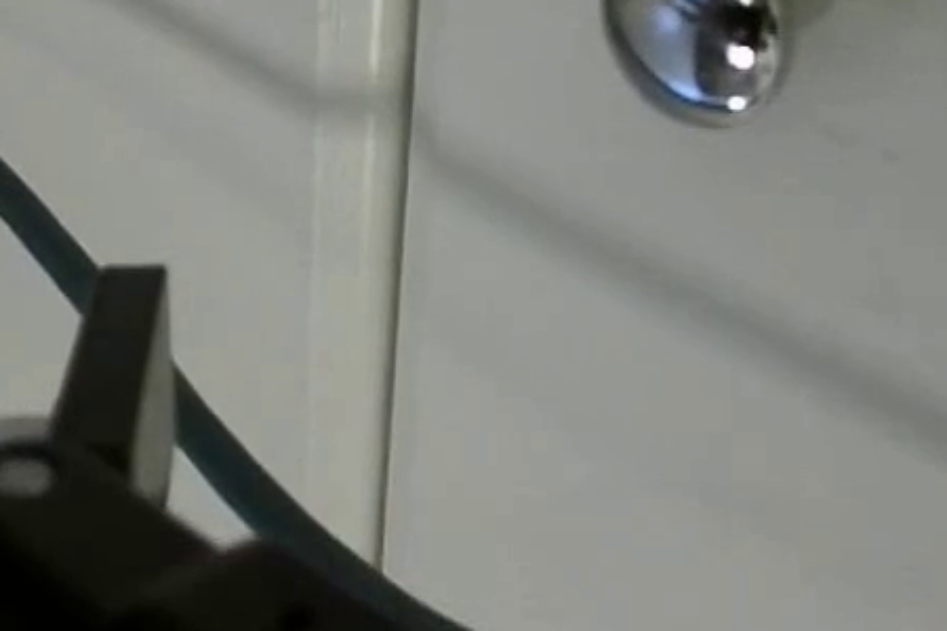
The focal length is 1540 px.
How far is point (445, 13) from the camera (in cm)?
27.8
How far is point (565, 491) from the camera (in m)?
0.298
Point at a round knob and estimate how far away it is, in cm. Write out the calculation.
Position in the image: (695, 19)
Opposite edges: (605, 17), (779, 17)
Size in pixels = 779 - 605 = 174 px
Actual size: about 2.7 cm
Depth = focal length * actual size / size in pixels = 1540 * 2.7 / 174 = 23.9 cm
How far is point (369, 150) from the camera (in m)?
0.306
